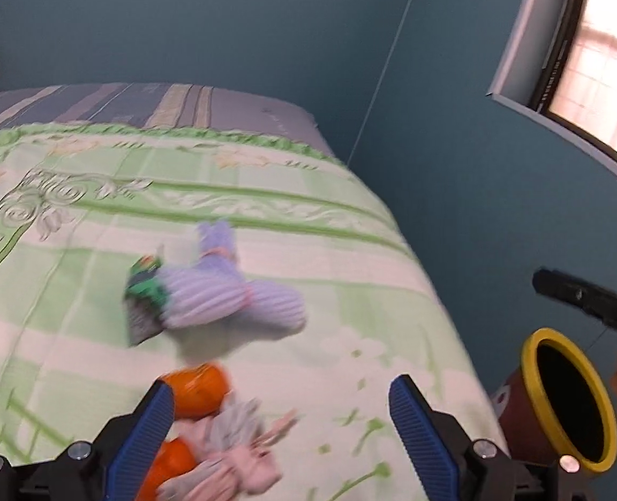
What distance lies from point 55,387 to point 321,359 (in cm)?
24.9

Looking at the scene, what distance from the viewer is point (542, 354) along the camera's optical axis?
45.4 centimetres

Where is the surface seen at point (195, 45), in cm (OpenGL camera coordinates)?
(-48.9, 98.0, -125.6)

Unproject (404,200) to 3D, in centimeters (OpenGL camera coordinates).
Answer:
(36.8, 19.7, -122.7)

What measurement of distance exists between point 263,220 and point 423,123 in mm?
964

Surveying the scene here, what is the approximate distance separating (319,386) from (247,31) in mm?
1540

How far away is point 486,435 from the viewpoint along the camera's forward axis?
0.903 ft

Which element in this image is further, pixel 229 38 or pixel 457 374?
pixel 229 38

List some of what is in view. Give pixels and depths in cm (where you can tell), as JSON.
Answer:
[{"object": "green quilt", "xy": [13, 335], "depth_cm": 21.3}, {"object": "yellow-rimmed bin", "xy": [568, 404]}, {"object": "green wrapper", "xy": [144, 292], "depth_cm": 25.8}, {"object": "crumpled pink tissue", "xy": [227, 474], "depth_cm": 16.5}]

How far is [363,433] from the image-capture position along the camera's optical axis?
0.249 metres

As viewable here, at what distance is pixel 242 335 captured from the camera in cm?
30.6

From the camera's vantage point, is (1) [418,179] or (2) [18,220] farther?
(1) [418,179]

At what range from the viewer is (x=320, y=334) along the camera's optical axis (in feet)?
1.092

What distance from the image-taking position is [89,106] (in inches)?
34.99

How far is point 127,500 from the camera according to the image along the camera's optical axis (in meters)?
0.058

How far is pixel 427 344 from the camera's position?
350 mm

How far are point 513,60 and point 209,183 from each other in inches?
37.35

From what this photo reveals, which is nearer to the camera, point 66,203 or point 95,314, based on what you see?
point 95,314
